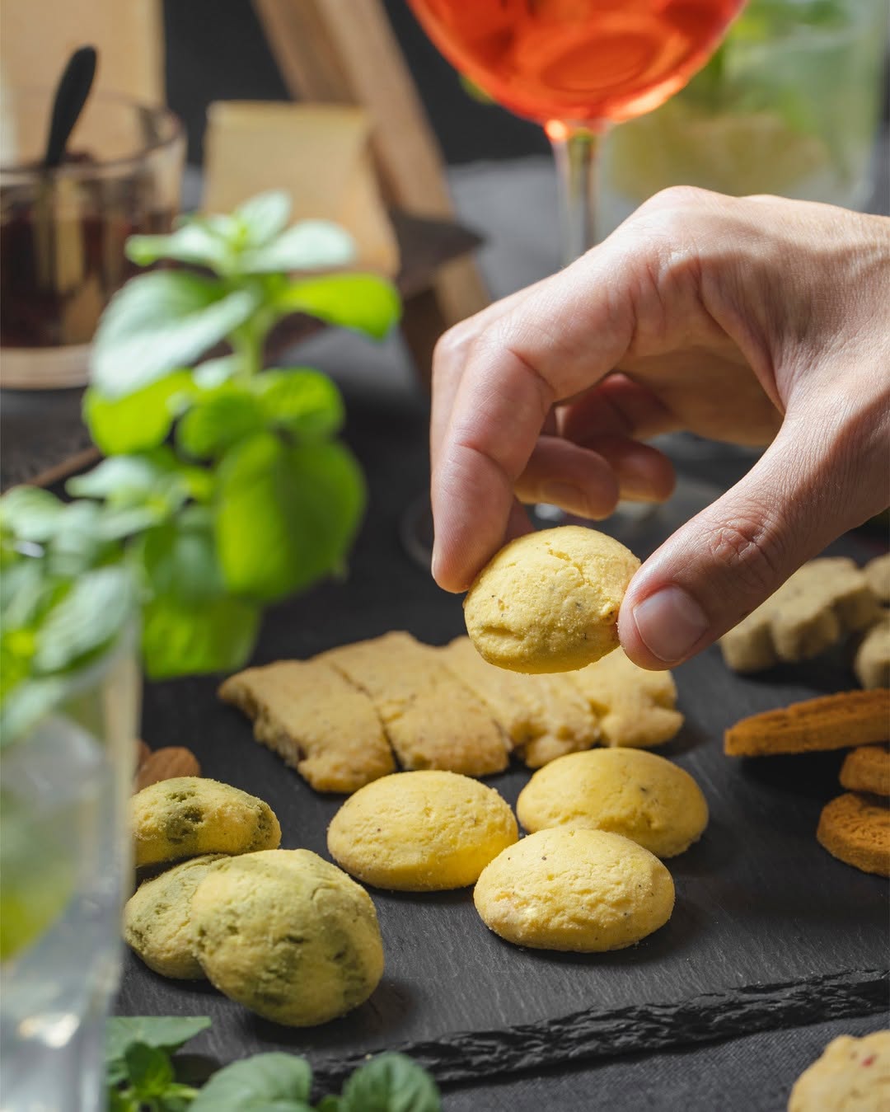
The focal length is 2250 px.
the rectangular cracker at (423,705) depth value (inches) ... 20.9
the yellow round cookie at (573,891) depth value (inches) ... 18.1
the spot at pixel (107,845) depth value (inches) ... 14.6
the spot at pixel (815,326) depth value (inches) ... 19.4
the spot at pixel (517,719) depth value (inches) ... 20.7
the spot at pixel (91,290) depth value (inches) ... 24.6
